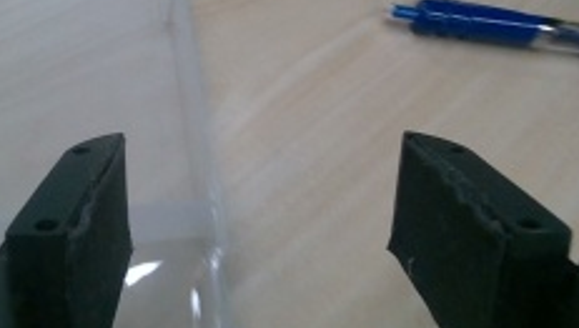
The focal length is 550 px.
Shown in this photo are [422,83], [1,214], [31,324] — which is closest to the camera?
[31,324]

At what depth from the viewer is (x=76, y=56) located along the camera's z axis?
0.528 ft

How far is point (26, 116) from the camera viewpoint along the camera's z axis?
0.482 feet

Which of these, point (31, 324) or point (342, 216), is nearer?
point (31, 324)

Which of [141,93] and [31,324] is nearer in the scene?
[31,324]

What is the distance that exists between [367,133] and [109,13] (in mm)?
92

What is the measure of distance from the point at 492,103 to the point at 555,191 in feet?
0.11

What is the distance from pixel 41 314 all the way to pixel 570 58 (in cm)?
20.9

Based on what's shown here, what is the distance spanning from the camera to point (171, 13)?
17.9 cm

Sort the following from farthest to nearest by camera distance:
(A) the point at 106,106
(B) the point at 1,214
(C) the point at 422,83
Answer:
(C) the point at 422,83
(A) the point at 106,106
(B) the point at 1,214

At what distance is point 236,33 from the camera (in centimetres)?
18.2

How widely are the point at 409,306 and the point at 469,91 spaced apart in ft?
0.27

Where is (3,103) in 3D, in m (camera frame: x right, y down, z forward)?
(-0.083, -0.017, 0.147)

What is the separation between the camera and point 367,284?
5.93 inches

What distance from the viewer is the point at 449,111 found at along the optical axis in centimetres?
18.8

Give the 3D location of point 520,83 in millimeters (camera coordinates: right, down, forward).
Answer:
(79, -28, 202)

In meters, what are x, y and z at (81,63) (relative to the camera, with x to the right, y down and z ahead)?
(-0.064, -0.031, 0.160)

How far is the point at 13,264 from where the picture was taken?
2.60 inches

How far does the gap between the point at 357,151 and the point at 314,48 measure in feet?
0.13

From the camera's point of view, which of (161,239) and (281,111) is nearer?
(161,239)

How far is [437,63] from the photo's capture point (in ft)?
0.65

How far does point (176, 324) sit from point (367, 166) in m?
0.07

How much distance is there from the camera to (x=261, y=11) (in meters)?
0.19
